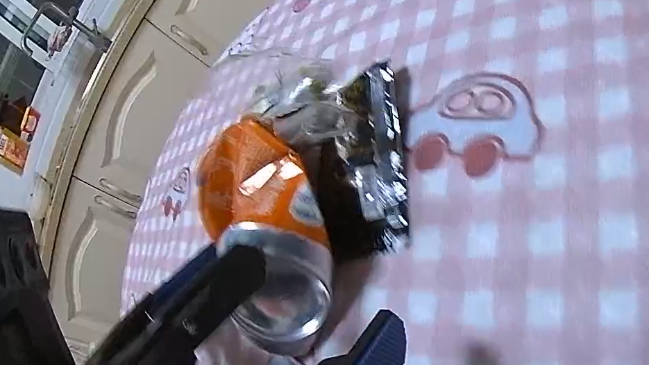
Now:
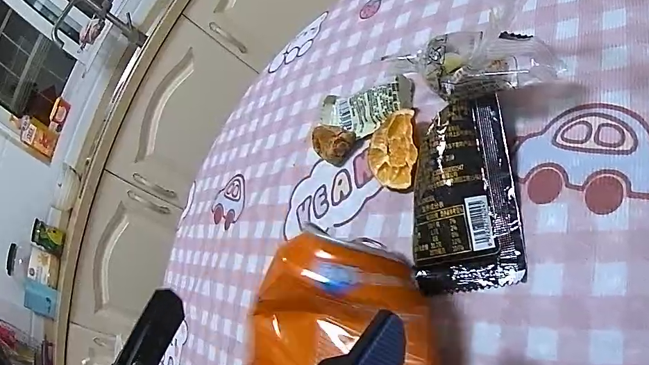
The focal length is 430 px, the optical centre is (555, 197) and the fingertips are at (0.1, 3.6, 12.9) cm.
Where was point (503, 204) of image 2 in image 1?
[389, 173]
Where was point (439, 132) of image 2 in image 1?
[338, 109]
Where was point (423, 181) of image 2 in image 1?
[326, 156]
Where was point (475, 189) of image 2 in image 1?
[365, 160]
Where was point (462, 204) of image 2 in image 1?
[354, 175]
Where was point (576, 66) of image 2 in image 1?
[467, 39]
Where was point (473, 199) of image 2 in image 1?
[363, 169]
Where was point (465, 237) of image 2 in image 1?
[356, 206]
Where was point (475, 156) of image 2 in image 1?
[367, 129]
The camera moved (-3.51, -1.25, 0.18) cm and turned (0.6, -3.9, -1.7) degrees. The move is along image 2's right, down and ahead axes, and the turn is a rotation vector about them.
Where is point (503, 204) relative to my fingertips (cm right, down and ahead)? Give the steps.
Match in image 1: (389, 173)
Lens distortion: too large to triangulate
Estimated depth ~ 17.1 cm
Right of the camera = (x - centre x) * depth / focal length = (503 - 555) * 17.1 / 430 = -2.1 cm
Down from the camera = (y - centre y) * depth / focal length = (204 - 197) * 17.1 / 430 = 0.3 cm
From the fingertips = (right, down, depth) - fingertips = (-2.1, 0.3, 17.1) - (0.1, 3.6, 12.9) = (-2.2, -3.3, 4.2) cm
Between the fingers? no
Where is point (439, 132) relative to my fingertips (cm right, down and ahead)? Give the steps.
Match in image 1: (338, 109)
Lens distortion: too large to triangulate
Estimated depth ~ 17.8 cm
Right of the camera ~ -5.0 cm
Down from the camera ~ -2.8 cm
From the fingertips = (right, down, depth) - fingertips = (-5.0, -2.8, 17.8) - (0.1, 3.6, 12.9) = (-5.1, -6.4, 4.9) cm
Between the fingers? no
